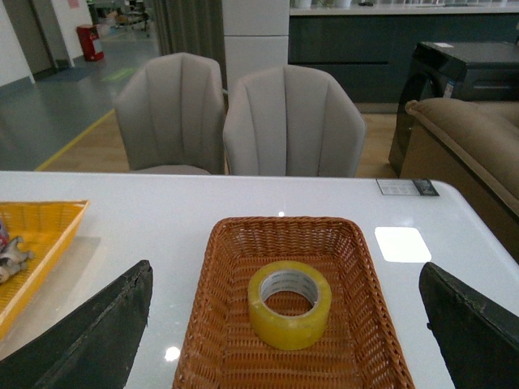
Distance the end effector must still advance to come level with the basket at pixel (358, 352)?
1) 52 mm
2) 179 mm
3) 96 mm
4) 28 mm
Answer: 2
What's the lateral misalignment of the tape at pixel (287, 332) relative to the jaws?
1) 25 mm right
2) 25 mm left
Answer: 1
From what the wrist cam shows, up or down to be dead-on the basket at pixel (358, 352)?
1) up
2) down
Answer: 2
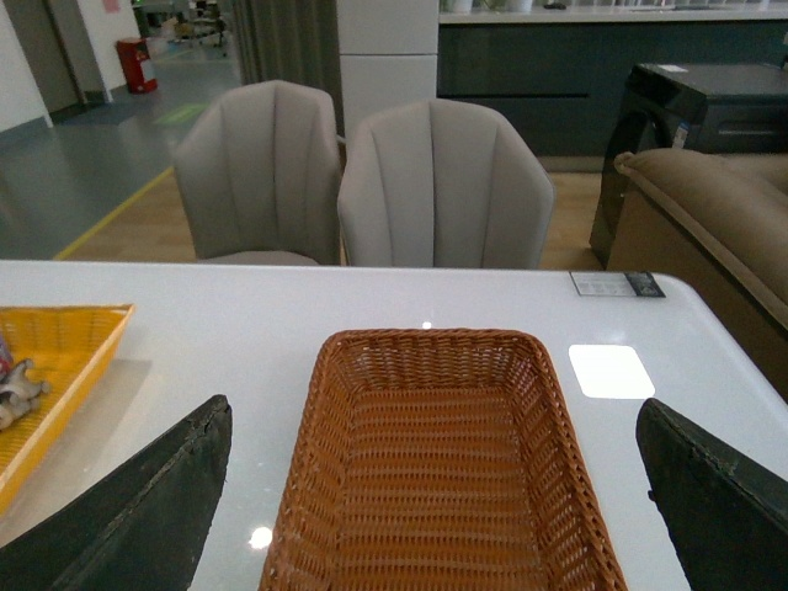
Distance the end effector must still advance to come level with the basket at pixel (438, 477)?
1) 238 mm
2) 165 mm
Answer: 1
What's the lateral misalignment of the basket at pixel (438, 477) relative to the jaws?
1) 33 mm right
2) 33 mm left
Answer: 1
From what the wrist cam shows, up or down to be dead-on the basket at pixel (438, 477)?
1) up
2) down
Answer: 2
